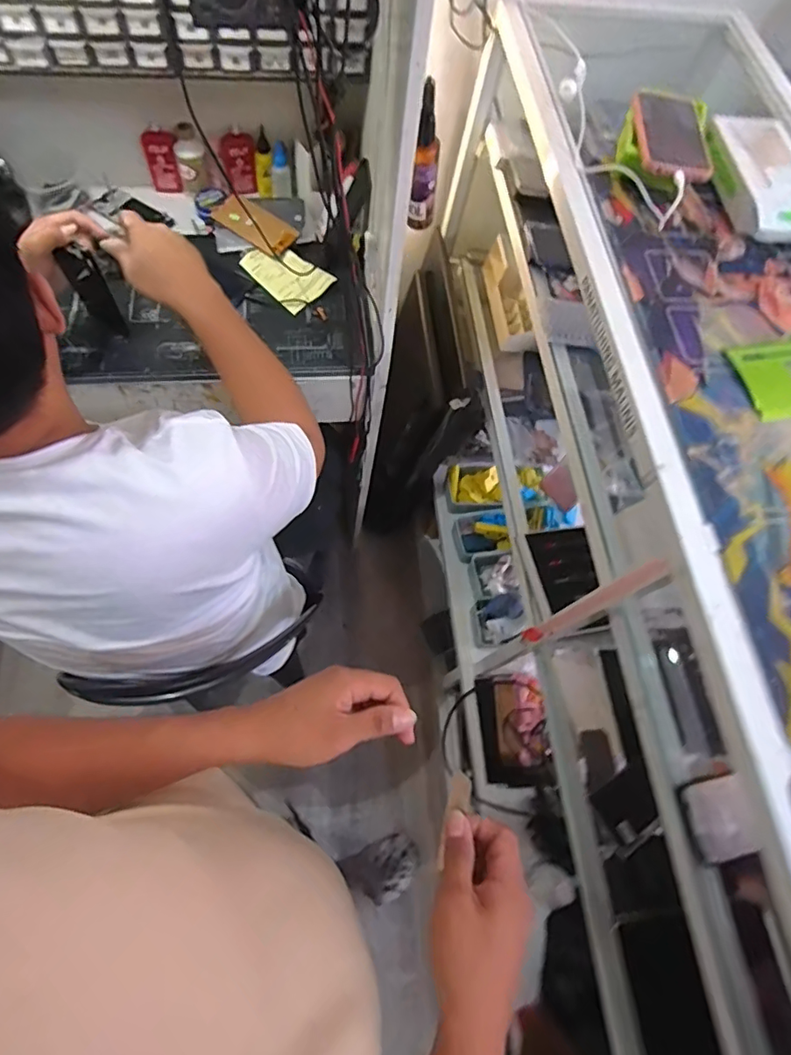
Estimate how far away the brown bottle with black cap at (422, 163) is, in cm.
65.4
